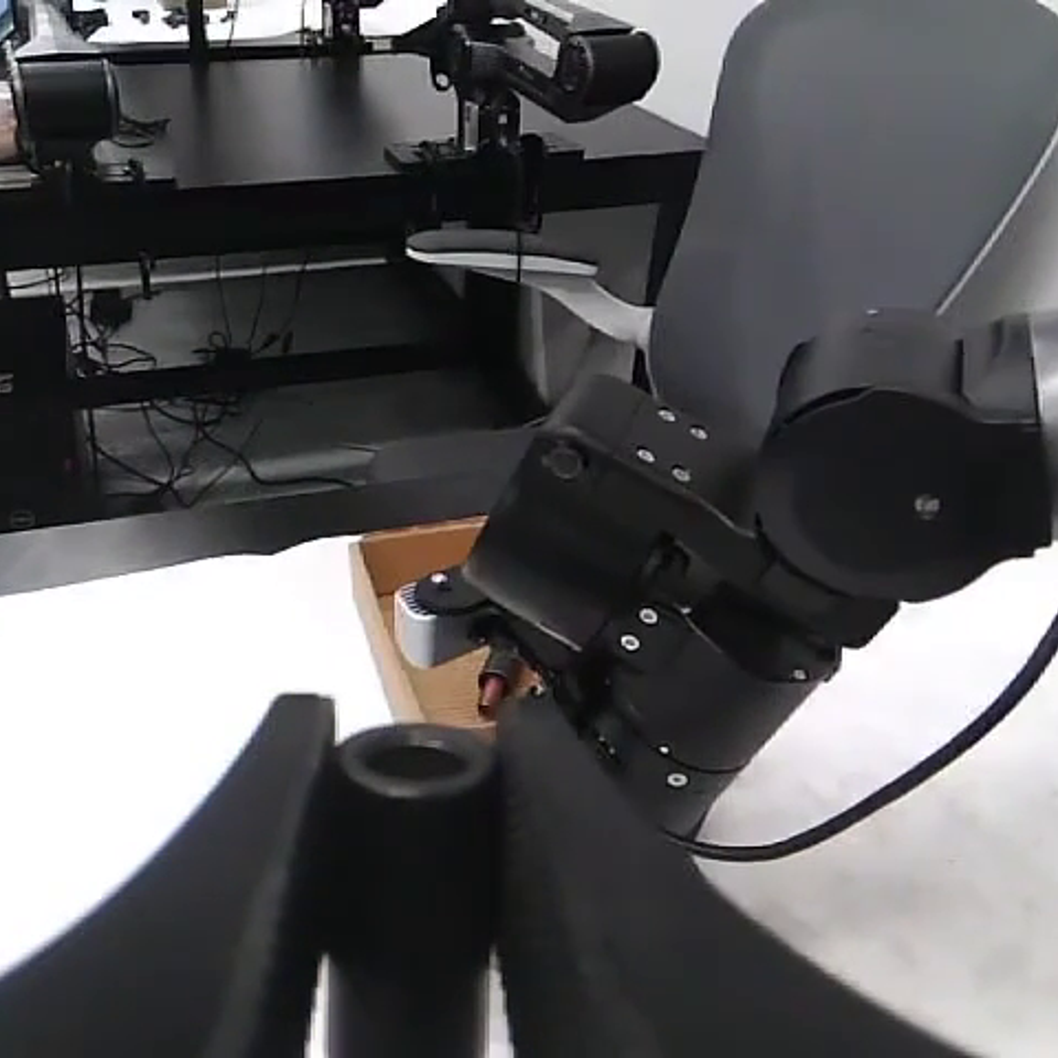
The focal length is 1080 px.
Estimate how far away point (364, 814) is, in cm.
9.9
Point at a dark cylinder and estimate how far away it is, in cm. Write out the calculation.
Pixel: (413, 836)
Edges: (330, 890), (494, 893)
Size in the image = √((494 − 330)² + (893 − 890)²) = 164 px
Physical size ≈ 1.6 cm
Depth = focal length × physical size ÷ size in the image = 1080 × 1.6 ÷ 164 = 10.5 cm
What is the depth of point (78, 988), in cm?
6.5
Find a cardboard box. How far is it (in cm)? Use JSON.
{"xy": [389, 560], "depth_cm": 60.8}
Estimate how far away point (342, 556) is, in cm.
64.9
